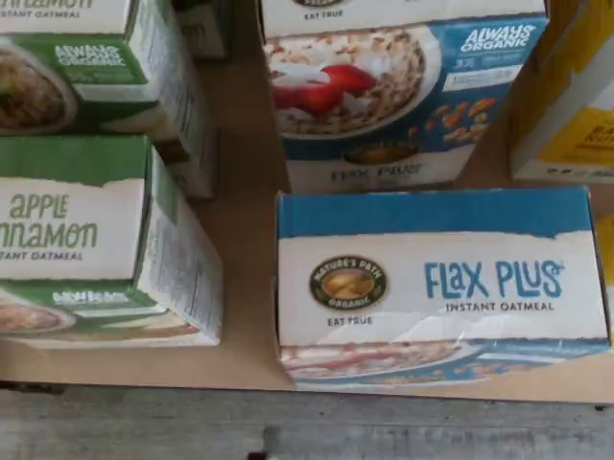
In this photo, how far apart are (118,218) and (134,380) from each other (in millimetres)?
219

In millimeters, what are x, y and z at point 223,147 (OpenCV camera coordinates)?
(-73, -74, 456)

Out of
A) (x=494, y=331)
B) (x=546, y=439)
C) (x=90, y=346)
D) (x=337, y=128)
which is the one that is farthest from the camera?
(x=546, y=439)

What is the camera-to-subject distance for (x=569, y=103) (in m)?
0.344

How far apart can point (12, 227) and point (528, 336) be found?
201 millimetres

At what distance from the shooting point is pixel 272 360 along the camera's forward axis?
0.412 m

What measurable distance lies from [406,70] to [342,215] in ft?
0.313

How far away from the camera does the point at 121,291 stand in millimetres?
223

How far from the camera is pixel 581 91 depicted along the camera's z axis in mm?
328

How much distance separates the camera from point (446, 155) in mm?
381

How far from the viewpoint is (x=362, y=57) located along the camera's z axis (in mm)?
267

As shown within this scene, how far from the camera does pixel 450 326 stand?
0.214m

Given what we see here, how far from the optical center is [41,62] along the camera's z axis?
0.883ft

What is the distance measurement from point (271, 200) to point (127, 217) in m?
0.217

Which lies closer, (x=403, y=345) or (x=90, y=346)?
(x=403, y=345)

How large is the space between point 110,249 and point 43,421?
33.0 cm

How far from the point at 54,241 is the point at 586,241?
20.5 centimetres

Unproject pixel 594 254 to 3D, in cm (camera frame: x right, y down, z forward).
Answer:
(10.7, 0.5, 22.2)

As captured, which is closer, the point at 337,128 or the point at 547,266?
the point at 547,266

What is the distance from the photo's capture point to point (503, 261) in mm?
220

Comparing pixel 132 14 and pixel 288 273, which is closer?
pixel 288 273

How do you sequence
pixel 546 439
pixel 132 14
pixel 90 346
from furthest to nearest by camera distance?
pixel 546 439
pixel 90 346
pixel 132 14

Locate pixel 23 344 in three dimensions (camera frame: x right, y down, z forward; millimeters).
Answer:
(-209, 74, 418)
